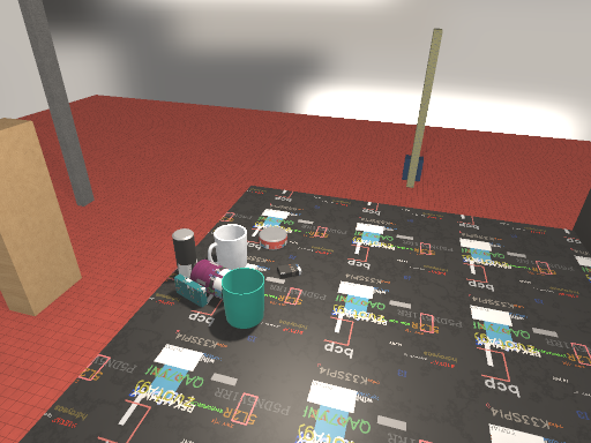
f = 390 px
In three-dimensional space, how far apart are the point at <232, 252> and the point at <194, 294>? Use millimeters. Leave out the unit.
153
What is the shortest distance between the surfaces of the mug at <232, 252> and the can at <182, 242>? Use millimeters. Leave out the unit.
28
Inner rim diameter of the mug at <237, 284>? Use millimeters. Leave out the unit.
92
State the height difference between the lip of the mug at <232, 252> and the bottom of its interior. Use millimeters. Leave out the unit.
100
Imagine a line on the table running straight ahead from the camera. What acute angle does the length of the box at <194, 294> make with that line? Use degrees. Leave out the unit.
55
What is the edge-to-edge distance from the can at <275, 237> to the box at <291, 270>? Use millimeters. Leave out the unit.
99
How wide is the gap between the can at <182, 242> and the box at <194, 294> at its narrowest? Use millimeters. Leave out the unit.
30
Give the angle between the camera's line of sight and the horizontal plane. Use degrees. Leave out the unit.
30
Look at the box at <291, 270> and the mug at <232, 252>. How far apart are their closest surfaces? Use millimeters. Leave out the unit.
89
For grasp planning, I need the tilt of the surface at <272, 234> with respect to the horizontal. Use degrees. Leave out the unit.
2
